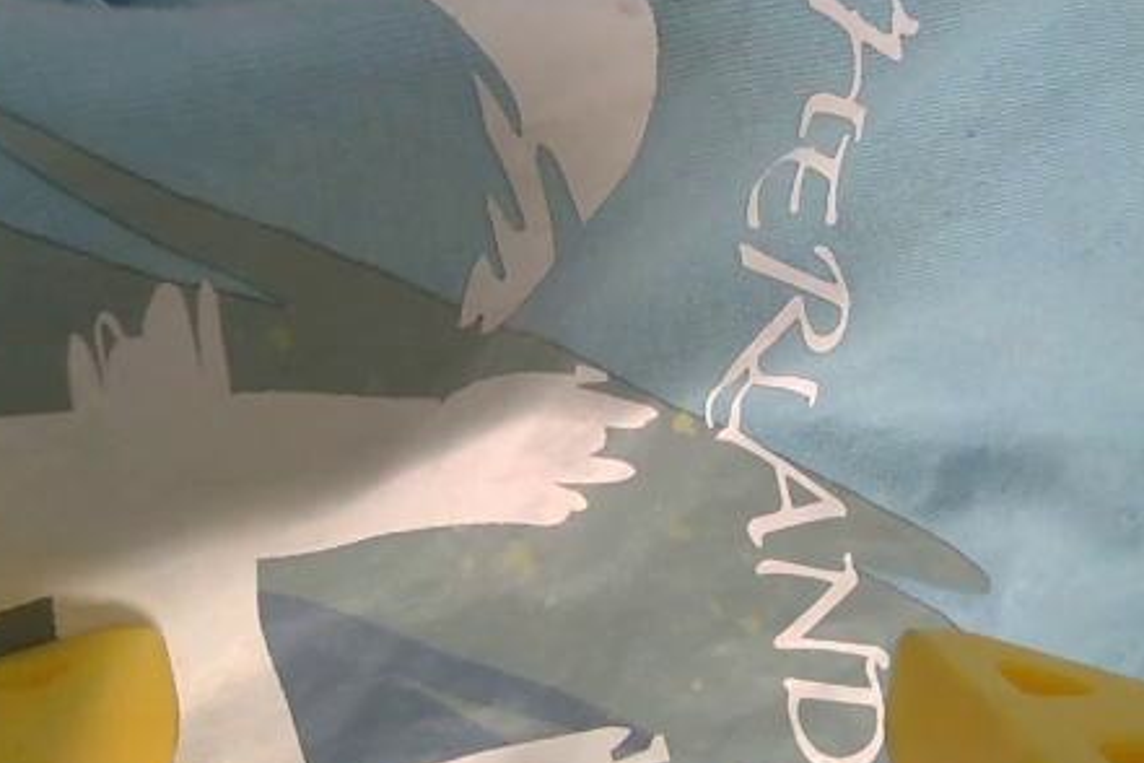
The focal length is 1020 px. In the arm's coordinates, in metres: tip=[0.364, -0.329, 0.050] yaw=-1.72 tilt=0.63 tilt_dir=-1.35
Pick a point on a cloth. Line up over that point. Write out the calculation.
Cloth: pixel (535, 336)
Going straight down, the gripper lands at: (462, 629)
Error right in the picture ≈ 0.007 m
Error up in the picture ≈ 0.029 m
Picture right, in the arm's axes = (cos(yaw), sin(yaw)) = (cos(-1.72), sin(-1.72)) = (-0.149, -0.989)
Picture up, in the arm's axes = (-sin(yaw), cos(yaw)) = (0.989, -0.149)
Move = error right * picture right + error up * picture up = 0.007 * (-0.149, -0.989) + 0.029 * (0.989, -0.149) = (0.028, -0.011) m
Goal = tip + move = (0.364, -0.329) + (0.028, -0.011) = (0.392, -0.340) m
Distance to move = sqrt(0.028^2 + (-0.011)^2) = 0.030 m
Lined up before moving (within 0.02 m)? 0.030 >= 0.02, so no
